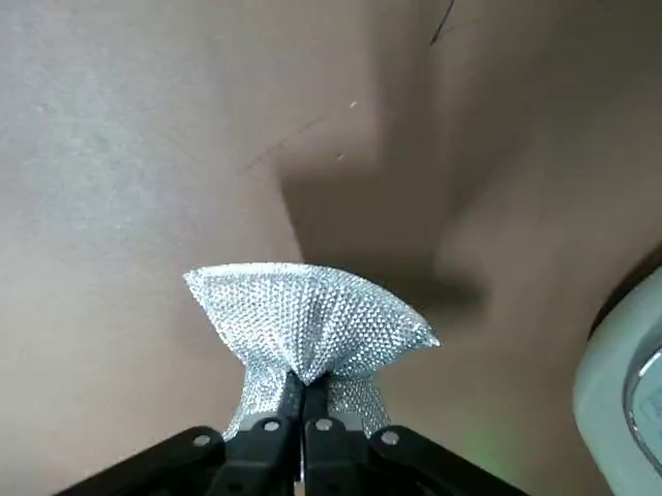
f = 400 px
what is distance between the sponge at (311, 326) and the point at (331, 147)
Answer in a sentence.

The estimated distance from the point at (331, 147) to the sponge at (311, 326) is 6.7 centimetres.

Which has the larger distance to the camera, the point at (432, 213) or the sponge at (311, 326)? Answer in a sentence.

Depth comparison of the point at (432, 213) and the sponge at (311, 326): the farther is the point at (432, 213).

camera distance: the point at (349, 209) less than the point at (350, 280)?

Nope.

What's the depth to the point at (331, 147)? Answer in a sentence.

The distance between the camera and the point at (331, 147) comes out to 15.2 centimetres.

How far is the point at (348, 384) located from the point at (432, 213)? Answer in a sentence.

Between the point at (348, 384) and the point at (432, 213), the distance is 7.9 centimetres.

Which is nearer to the camera, would you say: the point at (639, 462) or the point at (76, 292)? Answer in a sentence.

Depth-wise, of the point at (639, 462) and the point at (76, 292), the nearer is the point at (639, 462).

Let me know the depth of the point at (348, 384). Answer in a sentence.

Seen from the camera, the point at (348, 384) lies at a depth of 14.7 centimetres.

